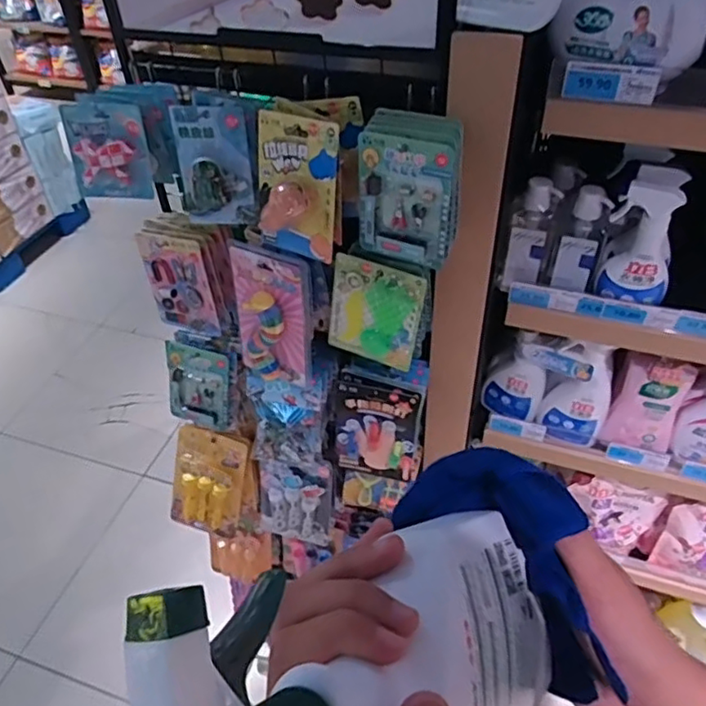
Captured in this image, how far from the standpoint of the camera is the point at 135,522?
196.6 centimetres

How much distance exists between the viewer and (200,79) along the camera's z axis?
76.0 cm

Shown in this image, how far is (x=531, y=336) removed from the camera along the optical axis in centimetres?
99.7

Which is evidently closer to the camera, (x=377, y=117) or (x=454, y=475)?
(x=454, y=475)

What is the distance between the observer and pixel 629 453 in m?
1.071

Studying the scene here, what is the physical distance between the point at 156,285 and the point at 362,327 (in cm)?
31.7

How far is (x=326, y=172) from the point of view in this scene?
674mm

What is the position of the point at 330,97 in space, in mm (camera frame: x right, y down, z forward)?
(-26, -299, 708)

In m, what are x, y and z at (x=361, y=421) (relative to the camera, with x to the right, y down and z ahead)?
(0.013, 0.107, 0.947)

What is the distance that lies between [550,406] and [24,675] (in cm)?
157.7

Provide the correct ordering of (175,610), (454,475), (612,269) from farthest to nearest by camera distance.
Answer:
(612,269) → (454,475) → (175,610)

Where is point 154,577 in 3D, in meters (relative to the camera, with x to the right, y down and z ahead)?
(-0.597, 0.676, 1.823)

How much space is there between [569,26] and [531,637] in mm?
626

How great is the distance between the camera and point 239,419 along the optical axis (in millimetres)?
1092

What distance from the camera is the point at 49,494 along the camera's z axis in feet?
6.874

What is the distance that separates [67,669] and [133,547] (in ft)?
1.233

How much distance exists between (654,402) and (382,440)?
0.457 meters

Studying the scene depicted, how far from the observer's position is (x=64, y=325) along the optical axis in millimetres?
2679

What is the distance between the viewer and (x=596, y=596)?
0.304 m

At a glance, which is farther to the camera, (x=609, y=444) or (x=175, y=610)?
(x=609, y=444)

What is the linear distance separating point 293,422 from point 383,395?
15.8 centimetres

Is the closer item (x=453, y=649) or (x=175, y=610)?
(x=175, y=610)

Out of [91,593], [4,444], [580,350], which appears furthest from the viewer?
[4,444]
